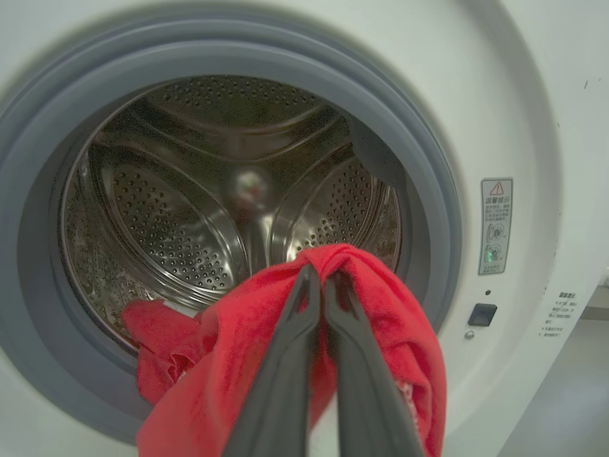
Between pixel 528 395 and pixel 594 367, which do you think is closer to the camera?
pixel 528 395

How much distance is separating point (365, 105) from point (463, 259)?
0.140 metres

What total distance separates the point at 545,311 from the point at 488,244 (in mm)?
78

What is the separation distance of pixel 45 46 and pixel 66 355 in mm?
208

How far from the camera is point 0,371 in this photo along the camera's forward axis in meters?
0.207

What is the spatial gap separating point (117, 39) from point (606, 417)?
1.415 metres

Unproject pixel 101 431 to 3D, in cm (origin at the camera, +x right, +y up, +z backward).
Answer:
(-15.6, -15.6, -23.1)

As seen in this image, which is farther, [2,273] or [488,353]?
[488,353]

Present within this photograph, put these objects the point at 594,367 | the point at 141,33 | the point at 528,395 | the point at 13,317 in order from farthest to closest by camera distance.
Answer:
the point at 594,367
the point at 528,395
the point at 13,317
the point at 141,33

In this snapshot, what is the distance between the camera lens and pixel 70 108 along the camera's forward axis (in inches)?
6.52

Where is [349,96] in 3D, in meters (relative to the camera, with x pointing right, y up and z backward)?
(0.025, 0.072, -0.171)

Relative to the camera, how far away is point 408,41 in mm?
163

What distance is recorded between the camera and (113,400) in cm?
24.1

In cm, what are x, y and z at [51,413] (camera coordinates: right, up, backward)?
(-18.6, -13.5, -22.0)

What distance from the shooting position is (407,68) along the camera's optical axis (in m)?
0.170

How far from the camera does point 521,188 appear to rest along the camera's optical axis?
0.207m

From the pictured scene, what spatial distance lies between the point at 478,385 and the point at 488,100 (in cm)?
24.1

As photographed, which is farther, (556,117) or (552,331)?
(552,331)

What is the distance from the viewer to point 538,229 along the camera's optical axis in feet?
0.709

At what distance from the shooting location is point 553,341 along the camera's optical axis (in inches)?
9.56

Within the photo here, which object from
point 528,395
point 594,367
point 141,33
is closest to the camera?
point 141,33

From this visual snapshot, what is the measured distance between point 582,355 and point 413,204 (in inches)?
55.44

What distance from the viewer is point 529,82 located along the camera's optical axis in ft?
0.576
